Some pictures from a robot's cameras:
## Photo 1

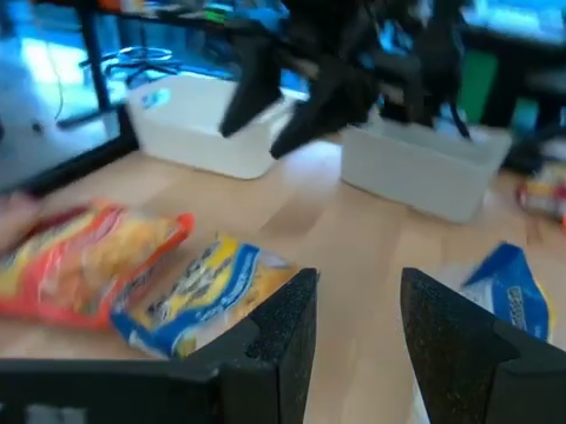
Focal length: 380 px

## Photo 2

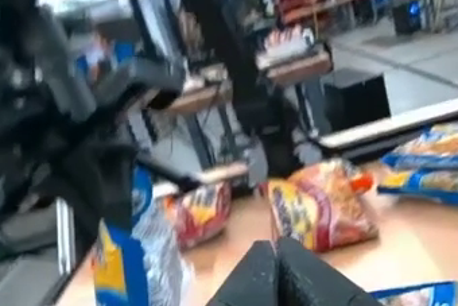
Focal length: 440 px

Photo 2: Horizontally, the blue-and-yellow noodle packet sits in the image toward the left.
